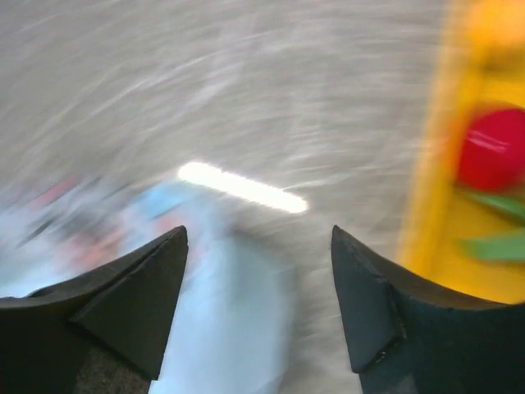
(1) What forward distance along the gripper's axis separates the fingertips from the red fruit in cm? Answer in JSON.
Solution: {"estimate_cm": 11.2}
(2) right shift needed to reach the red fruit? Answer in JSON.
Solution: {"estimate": true}
